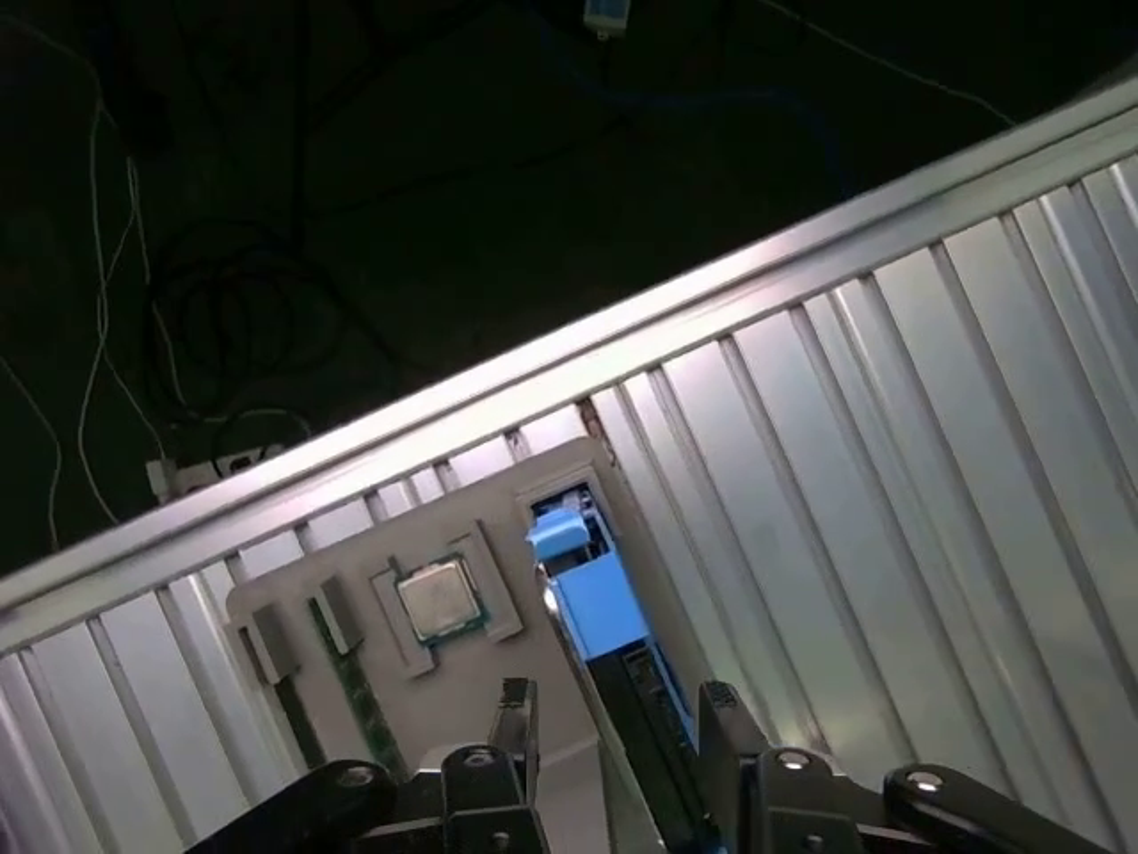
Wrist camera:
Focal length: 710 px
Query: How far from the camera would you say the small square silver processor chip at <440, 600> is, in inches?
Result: Roughly 13.4 inches from the viewpoint.
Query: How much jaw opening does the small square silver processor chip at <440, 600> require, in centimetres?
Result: The small square silver processor chip at <440, 600>: about 3.4 centimetres.
